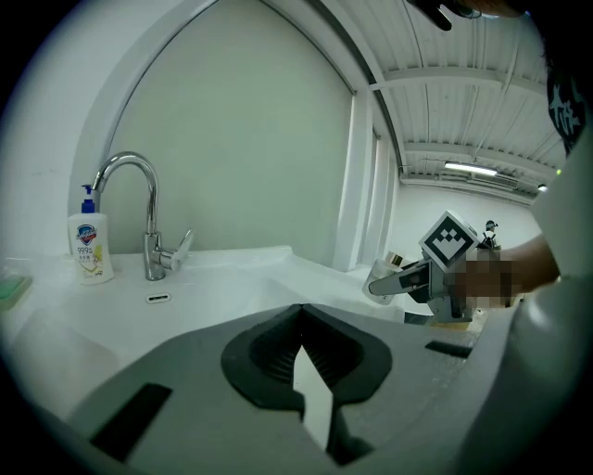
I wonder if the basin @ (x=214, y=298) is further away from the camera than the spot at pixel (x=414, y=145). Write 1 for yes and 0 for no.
0
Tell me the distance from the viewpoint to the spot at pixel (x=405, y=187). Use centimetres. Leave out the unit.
350.8
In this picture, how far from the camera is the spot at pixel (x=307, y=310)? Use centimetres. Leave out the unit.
9.4
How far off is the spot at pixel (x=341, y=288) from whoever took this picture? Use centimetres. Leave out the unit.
40.8
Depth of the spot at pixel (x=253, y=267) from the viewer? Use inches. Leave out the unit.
18.8
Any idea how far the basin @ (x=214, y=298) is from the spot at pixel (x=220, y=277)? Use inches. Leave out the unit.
2.4
